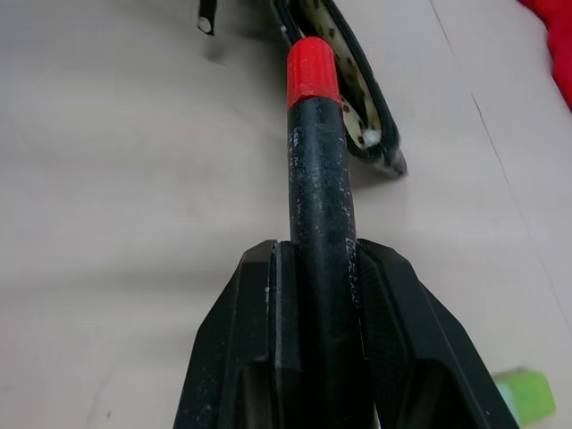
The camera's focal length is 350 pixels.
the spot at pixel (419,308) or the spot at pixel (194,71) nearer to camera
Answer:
The spot at pixel (419,308).
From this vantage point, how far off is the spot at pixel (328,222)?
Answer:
86 mm.
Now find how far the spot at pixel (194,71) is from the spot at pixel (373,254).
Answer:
175 mm.
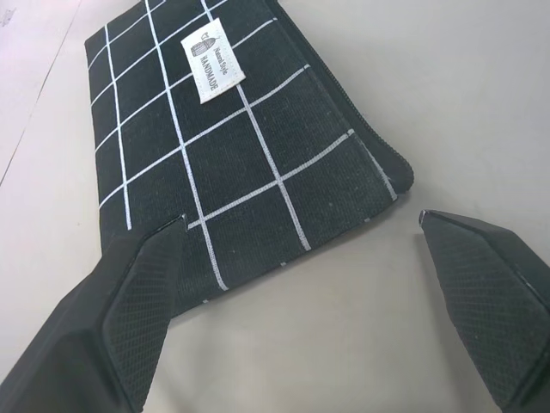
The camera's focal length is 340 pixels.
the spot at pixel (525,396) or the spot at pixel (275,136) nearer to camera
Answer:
The spot at pixel (525,396).
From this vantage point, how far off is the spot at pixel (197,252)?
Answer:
126 mm.
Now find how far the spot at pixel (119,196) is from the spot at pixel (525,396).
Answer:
160 mm.
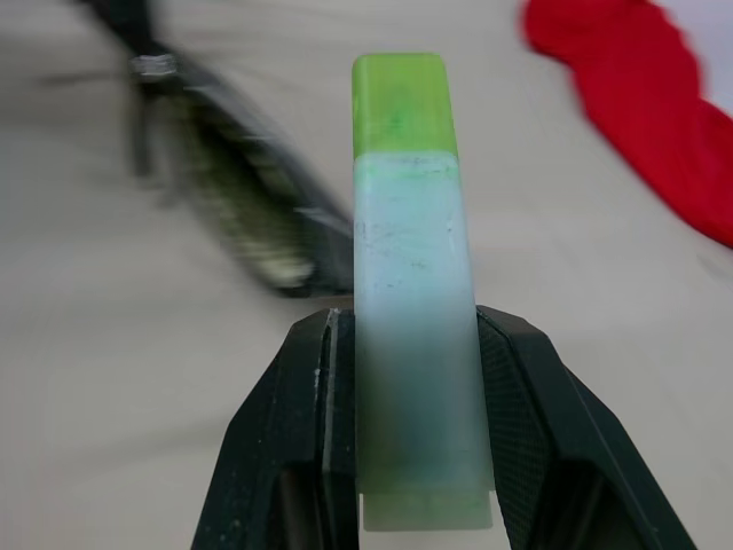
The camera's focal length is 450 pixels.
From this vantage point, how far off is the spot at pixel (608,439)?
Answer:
61 mm.
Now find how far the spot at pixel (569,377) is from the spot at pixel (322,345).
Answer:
39 mm.
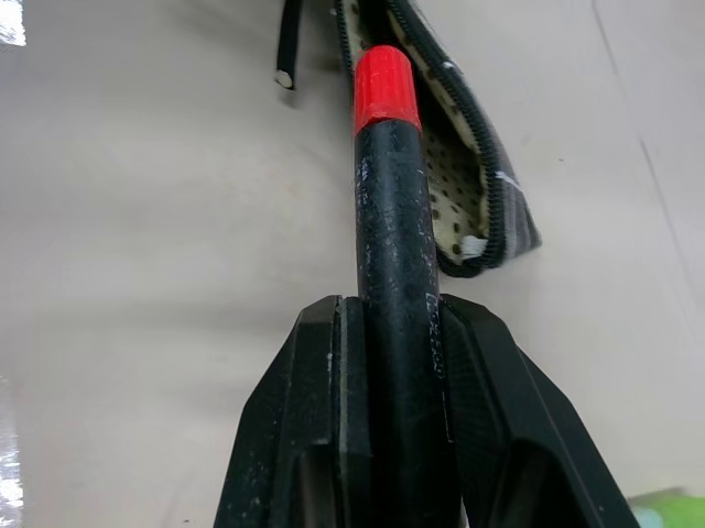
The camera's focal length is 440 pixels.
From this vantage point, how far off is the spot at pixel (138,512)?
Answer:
150 mm.
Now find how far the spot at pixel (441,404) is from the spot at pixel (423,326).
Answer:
14 mm.
